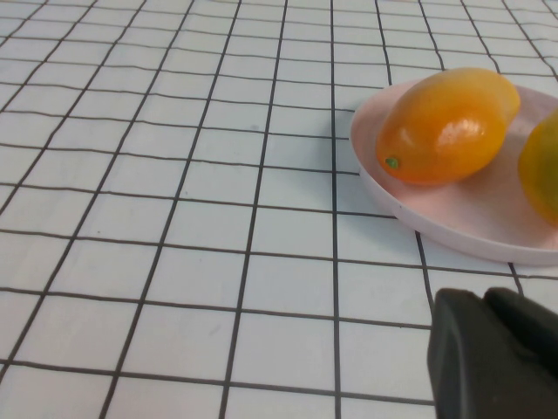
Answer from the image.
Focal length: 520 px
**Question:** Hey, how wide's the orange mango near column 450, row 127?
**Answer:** 6.6 cm

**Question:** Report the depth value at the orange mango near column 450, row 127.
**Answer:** Looks like 29.4 cm.

